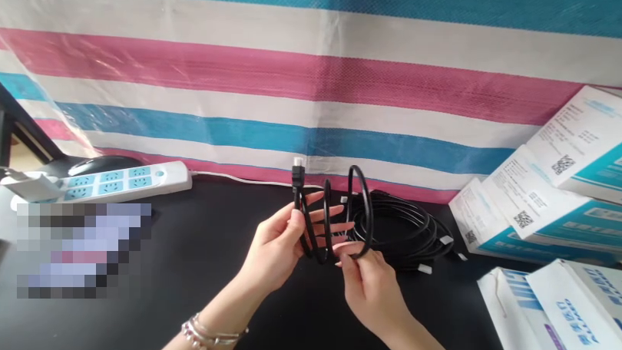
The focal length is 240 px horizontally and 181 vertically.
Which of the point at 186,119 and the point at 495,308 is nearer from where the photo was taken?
the point at 495,308

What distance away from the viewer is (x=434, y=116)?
349 millimetres

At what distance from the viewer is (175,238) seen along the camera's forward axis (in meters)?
0.429

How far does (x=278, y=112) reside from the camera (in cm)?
36.6

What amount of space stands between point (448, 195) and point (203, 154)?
20.01 inches

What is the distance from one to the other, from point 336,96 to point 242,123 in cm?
16.6

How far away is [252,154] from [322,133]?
0.159m

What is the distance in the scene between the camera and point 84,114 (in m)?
0.425

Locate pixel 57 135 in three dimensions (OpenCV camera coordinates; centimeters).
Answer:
(-64.2, -13.5, 62.6)

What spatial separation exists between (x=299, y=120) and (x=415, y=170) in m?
0.254

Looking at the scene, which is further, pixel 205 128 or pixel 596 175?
pixel 205 128

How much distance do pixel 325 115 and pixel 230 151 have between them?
22.1cm

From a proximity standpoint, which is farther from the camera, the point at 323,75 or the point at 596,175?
the point at 323,75

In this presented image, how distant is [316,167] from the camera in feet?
1.510

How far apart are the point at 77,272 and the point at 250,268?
0.979ft

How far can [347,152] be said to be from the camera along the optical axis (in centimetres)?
42.4

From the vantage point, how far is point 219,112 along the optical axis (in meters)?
0.380

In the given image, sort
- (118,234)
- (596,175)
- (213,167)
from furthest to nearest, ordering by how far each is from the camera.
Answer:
1. (213,167)
2. (118,234)
3. (596,175)

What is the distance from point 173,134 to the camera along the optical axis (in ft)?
1.437

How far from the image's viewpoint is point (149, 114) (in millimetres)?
408

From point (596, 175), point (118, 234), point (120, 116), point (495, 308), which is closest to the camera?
point (596, 175)

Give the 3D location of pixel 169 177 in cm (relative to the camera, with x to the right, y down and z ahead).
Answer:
(-26.2, 0.5, 45.4)

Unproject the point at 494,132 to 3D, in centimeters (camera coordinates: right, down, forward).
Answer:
(27.5, -8.5, 35.1)
